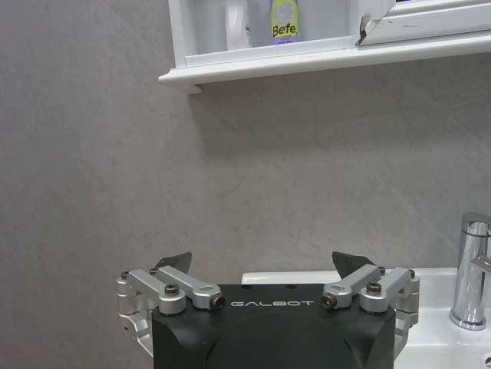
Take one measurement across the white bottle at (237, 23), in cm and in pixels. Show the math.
Real size ≈ 3.8 cm
Opposite edges: (225, 25), (249, 23)
Size in the image = √((249 − 225)² + (25 − 23)²) = 24 px
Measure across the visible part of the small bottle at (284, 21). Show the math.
Real size ≈ 4.3 cm
Opposite edges: (271, 22), (298, 21)
Size in the image = √((298 − 271)² + (22 − 21)²) = 27 px
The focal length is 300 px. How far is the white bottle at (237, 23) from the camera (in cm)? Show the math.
Depth = focal length × real size ÷ size in the image = 300 × 3.8 ÷ 24 = 47.5 cm
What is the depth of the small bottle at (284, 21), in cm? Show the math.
Depth = focal length × real size ÷ size in the image = 300 × 4.3 ÷ 27 = 47.8 cm
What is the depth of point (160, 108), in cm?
58.8
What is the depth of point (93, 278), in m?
0.677
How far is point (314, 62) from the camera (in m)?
0.429
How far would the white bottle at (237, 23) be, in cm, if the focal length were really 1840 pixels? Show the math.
Depth = focal length × real size ÷ size in the image = 1840 × 3.8 ÷ 24 = 291.3 cm
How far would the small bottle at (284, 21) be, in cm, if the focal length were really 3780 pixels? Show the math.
Depth = focal length × real size ÷ size in the image = 3780 × 4.3 ÷ 27 = 602.0 cm
